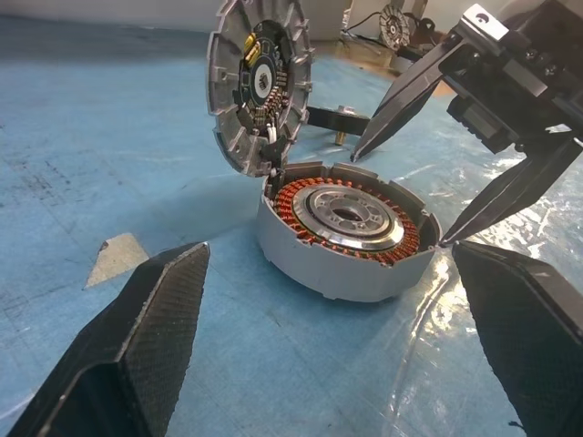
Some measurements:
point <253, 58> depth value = 153 mm.
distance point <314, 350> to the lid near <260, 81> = 121 mm.
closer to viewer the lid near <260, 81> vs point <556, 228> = The lid near <260, 81>.
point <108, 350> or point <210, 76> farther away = Point <210, 76>.
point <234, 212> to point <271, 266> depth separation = 30 mm.
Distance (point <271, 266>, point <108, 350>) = 123 mm.
